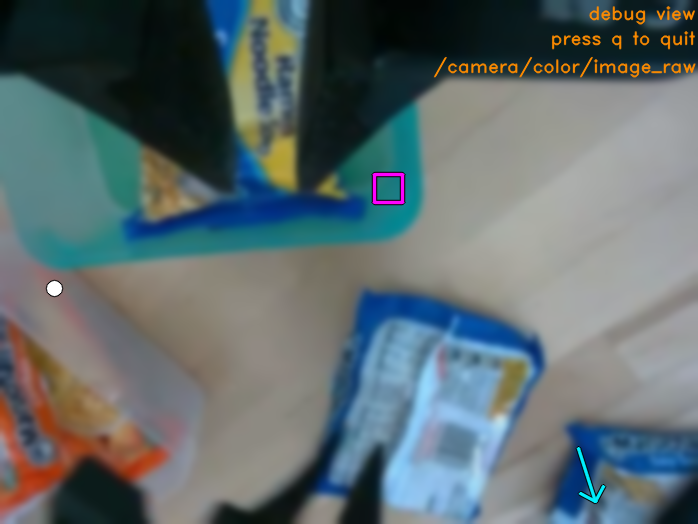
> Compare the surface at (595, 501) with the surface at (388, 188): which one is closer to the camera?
It's the surface at (388, 188).
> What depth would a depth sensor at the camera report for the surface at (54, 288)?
The surface at (54, 288) sits about 24.9 centimetres away.
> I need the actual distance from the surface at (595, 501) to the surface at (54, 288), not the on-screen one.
roughly 33.2 centimetres
